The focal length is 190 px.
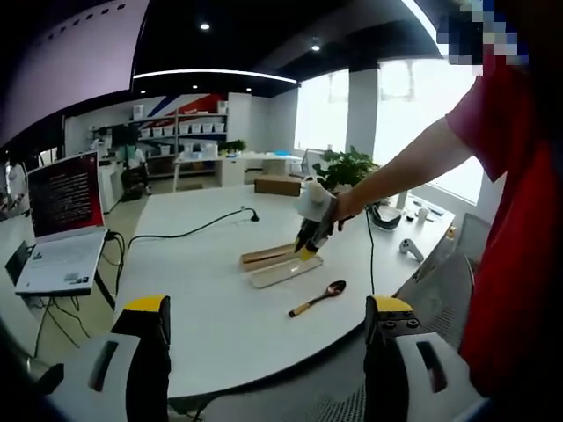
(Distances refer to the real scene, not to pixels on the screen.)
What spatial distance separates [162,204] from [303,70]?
4833 millimetres

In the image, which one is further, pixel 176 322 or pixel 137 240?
pixel 137 240

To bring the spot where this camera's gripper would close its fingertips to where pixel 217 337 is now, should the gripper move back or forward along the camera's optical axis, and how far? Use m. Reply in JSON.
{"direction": "forward", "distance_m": 0.179}

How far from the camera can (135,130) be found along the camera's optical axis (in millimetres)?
2975

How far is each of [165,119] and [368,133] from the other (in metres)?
5.702

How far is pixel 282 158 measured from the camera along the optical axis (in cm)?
353.9

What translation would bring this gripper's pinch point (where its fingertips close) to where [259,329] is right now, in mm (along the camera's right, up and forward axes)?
(-31, -191, 211)

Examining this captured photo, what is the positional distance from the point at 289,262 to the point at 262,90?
6.717 meters

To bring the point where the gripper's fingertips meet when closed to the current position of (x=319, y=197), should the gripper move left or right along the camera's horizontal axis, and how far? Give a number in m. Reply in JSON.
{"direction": "right", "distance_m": 0.089}

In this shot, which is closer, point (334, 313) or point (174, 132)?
point (334, 313)

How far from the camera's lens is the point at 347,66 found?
2641 millimetres

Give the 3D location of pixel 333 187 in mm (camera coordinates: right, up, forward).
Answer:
(370, 166, 1147)

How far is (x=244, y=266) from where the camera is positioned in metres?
0.515

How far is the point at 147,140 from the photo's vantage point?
14.806ft

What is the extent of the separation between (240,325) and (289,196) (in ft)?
3.062

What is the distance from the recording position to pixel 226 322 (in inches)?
13.48

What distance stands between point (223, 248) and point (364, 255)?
1.645 feet

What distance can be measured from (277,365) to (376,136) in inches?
126.96

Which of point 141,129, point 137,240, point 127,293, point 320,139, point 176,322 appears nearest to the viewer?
point 176,322

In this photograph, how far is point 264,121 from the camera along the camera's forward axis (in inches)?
236.27

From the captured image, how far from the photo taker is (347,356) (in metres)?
0.290

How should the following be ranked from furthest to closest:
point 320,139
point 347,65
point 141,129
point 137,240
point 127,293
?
point 141,129
point 320,139
point 347,65
point 137,240
point 127,293

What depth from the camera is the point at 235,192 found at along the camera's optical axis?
1.185 meters

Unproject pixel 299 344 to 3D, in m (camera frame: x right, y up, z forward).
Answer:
(0.047, -0.261, 0.304)

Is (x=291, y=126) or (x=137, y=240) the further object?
(x=291, y=126)

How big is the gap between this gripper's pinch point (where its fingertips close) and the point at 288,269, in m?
0.422

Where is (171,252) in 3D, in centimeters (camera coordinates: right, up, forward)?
(-35.2, -13.1, 54.5)
